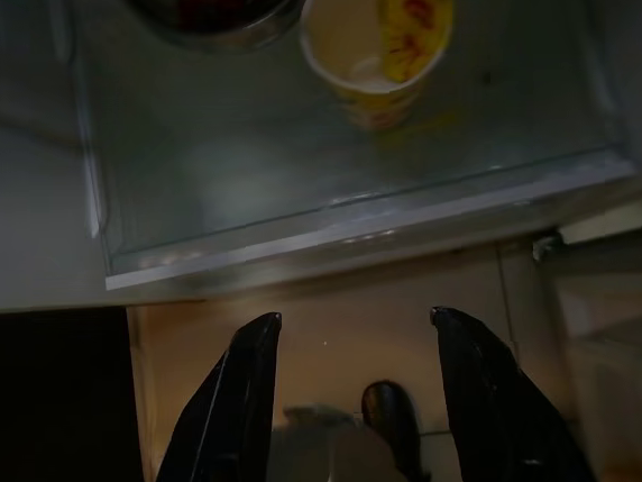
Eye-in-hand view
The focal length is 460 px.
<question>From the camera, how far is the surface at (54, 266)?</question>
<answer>roughly 0.326 metres</answer>
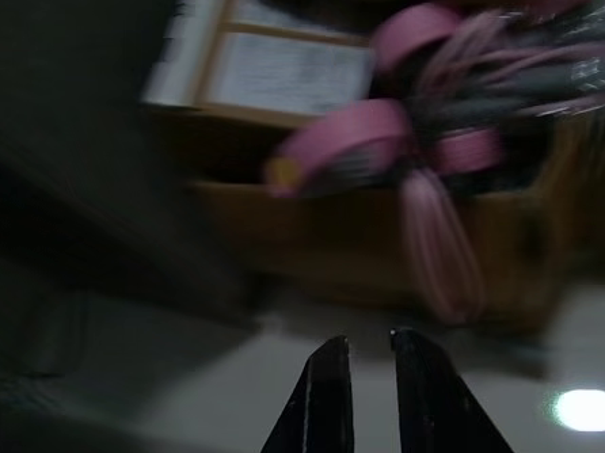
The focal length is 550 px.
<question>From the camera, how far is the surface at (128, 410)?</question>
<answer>roughly 0.826 metres</answer>
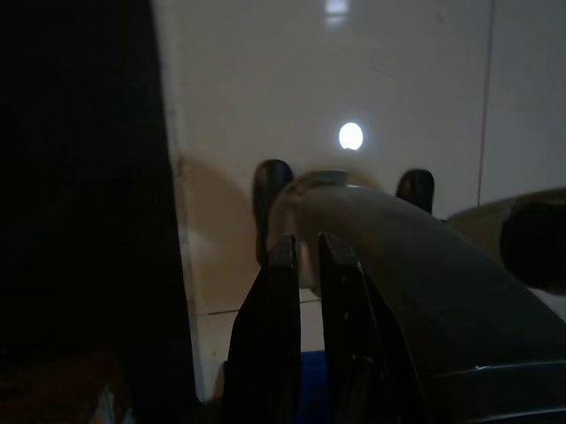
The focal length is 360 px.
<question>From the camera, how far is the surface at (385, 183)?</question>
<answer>roughly 0.652 metres</answer>
